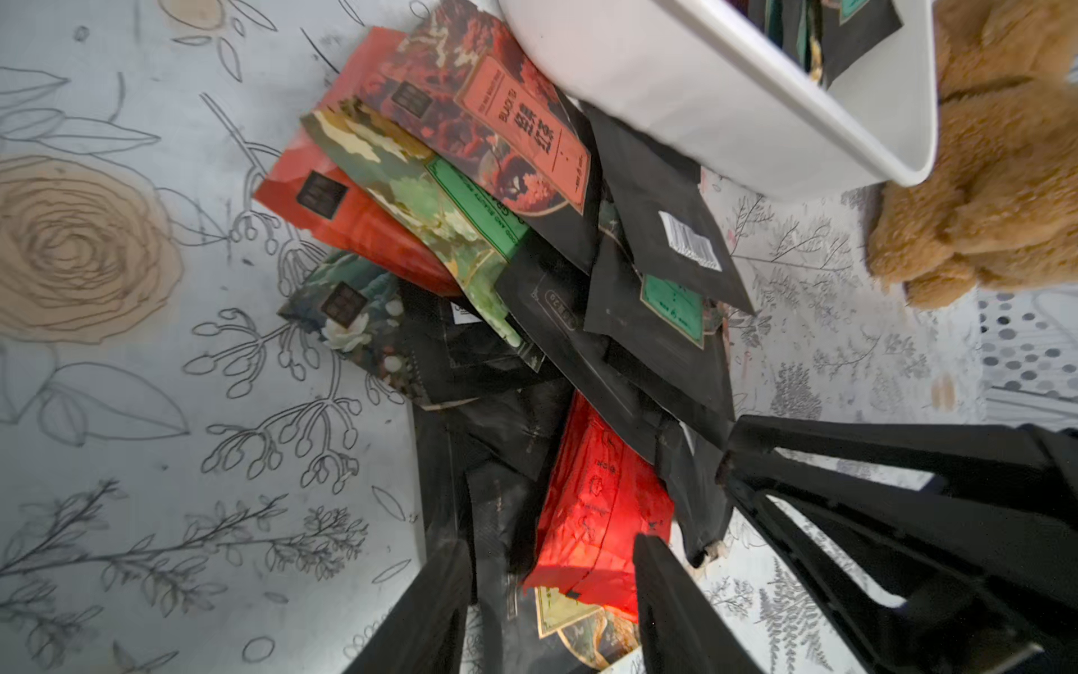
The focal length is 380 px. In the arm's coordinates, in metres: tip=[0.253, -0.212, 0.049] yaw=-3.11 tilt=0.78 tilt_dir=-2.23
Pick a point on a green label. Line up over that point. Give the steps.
Green label: at (496, 221)
Going straight down, the gripper lands at: (546, 554)
Gap right in the image ≈ -0.008 m
Gap up in the image ≈ 0.084 m
Image right, in the arm's axes = (cos(yaw), sin(yaw)) = (cos(-3.11), sin(-3.11)) = (-1.000, -0.032)
Image up, in the arm's axes = (-sin(yaw), cos(yaw)) = (0.032, -1.000)
Move = gap right × image right + gap up × image up = -0.008 × (-1.000, -0.032) + 0.084 × (0.032, -1.000) = (0.011, -0.084) m
New position = tip + move = (0.253, -0.212) + (0.011, -0.084) = (0.264, -0.296) m
Distance to move = √(0.011² + (-0.084)²) = 0.085 m
Lined up to begin with (within 0.02 m)? 0.085 ≥ 0.02, so no
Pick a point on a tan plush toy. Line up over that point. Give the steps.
Tan plush toy: at (982, 226)
Going straight down, the gripper lands at: (546, 554)
Gap right in the image ≈ 0.323 m
Gap up in the image ≈ 0.136 m
Image right, in the arm's axes = (cos(yaw), sin(yaw)) = (cos(-3.11), sin(-3.11)) = (-1.000, -0.032)
Image up, in the arm's axes = (-sin(yaw), cos(yaw)) = (0.032, -1.000)
Move = gap right × image right + gap up × image up = 0.323 × (-1.000, -0.032) + 0.136 × (0.032, -1.000) = (-0.319, -0.146) m
New position = tip + move = (0.253, -0.212) + (-0.319, -0.146) = (-0.066, -0.358) m
Distance to move = √((-0.319)² + (-0.146)²) = 0.351 m
Lined up to begin with (within 0.02 m)? 0.351 ≥ 0.02, so no
